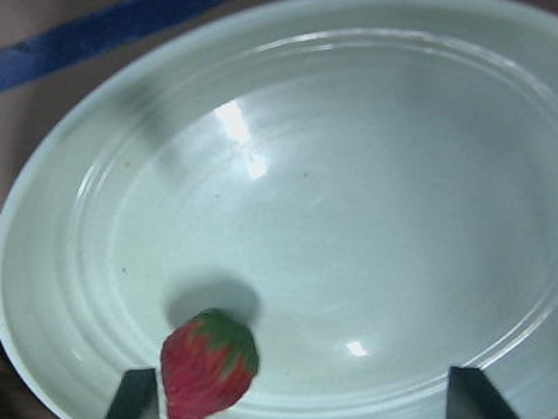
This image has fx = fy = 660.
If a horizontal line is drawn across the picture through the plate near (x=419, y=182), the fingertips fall below it.
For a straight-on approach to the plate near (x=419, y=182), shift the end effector 3.3 cm to the right and 4.6 cm up.
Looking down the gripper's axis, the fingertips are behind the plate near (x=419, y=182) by 3.6 cm.
